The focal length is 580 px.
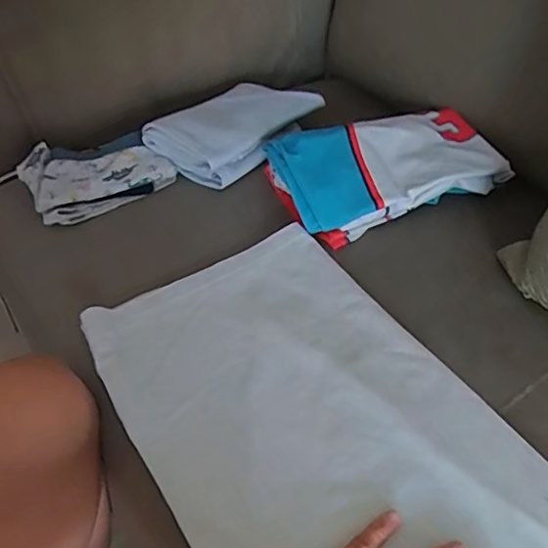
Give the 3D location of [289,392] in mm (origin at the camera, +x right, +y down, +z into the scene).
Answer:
(13, 99, 480)

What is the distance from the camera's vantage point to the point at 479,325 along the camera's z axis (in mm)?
543

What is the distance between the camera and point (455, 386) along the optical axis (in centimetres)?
47.5

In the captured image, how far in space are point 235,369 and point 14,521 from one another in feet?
0.65

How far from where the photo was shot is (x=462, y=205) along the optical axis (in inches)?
25.78

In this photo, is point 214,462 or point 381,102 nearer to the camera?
point 214,462

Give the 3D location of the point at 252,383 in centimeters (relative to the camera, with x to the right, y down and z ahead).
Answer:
(-1.8, 9.2, 48.8)

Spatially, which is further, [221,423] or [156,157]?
[156,157]

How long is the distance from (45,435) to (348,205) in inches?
14.26

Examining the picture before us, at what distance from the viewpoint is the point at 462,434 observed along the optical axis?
1.457ft

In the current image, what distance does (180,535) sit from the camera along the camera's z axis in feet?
1.35

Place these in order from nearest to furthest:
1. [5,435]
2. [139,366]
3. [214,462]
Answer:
1. [5,435]
2. [214,462]
3. [139,366]

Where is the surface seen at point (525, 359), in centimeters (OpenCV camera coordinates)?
(22.6, 7.7, 51.8)

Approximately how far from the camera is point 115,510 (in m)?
0.52

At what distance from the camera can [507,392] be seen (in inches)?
19.29

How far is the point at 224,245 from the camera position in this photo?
0.71 metres

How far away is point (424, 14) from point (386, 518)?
62.7cm

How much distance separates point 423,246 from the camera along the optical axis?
60.6cm

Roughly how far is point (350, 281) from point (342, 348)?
0.08 meters

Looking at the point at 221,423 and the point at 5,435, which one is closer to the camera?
the point at 5,435

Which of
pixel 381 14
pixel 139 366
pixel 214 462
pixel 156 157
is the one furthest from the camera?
pixel 381 14

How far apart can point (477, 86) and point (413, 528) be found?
55.5 cm

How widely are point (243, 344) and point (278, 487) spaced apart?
5.29 inches
